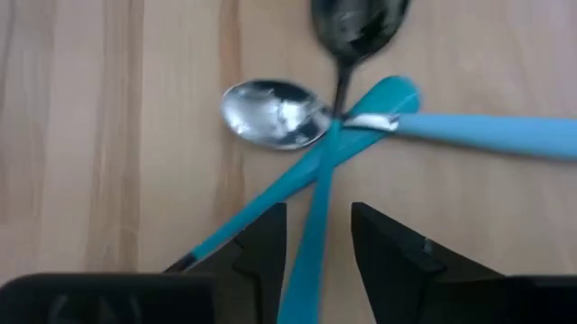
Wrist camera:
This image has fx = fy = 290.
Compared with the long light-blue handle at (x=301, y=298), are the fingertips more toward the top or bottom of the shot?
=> The fingertips are nearer the top of the shot than the long light-blue handle at (x=301, y=298).
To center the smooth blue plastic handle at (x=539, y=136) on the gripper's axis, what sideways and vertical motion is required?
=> It's 8.3 centimetres to the right and 2.7 centimetres up.
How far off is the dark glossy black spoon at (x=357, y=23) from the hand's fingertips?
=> About 8.4 centimetres straight-line.
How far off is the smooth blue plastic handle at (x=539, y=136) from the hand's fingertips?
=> About 8.8 centimetres straight-line.
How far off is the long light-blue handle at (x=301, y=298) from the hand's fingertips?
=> About 3.4 centimetres straight-line.
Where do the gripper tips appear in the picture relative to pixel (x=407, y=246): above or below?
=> The gripper tips appear above pixel (x=407, y=246) in the picture.
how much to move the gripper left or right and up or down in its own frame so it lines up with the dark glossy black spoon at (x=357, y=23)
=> The sideways and vertical offset from the gripper's axis to the dark glossy black spoon at (x=357, y=23) is 1.9 centimetres to the right and 6.8 centimetres up.
